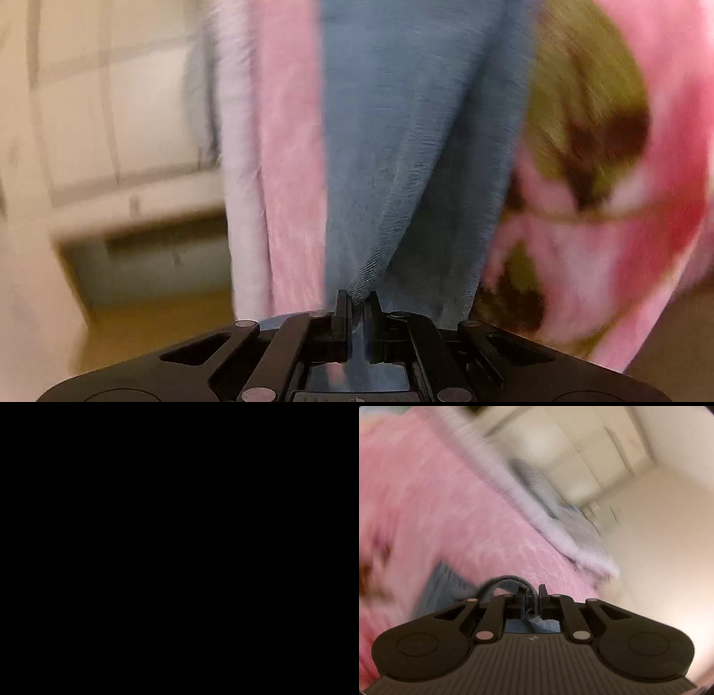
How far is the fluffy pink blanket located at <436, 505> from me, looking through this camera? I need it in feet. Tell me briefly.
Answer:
Maybe 0.9 feet.
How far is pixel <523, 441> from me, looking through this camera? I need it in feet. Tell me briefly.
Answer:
Maybe 5.5 feet.
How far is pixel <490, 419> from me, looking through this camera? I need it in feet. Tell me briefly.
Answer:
Maybe 4.7 feet.
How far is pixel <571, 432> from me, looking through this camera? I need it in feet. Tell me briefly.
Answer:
Maybe 5.5 feet.
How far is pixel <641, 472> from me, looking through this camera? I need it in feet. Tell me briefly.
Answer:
Maybe 6.3 feet.
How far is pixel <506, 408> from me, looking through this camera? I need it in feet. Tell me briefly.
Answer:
Maybe 4.5 feet.
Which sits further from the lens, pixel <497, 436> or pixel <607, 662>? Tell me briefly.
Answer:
Pixel <497, 436> is deeper.
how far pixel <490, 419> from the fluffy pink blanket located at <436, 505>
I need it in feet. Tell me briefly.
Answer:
Best guess: 6.0 feet.
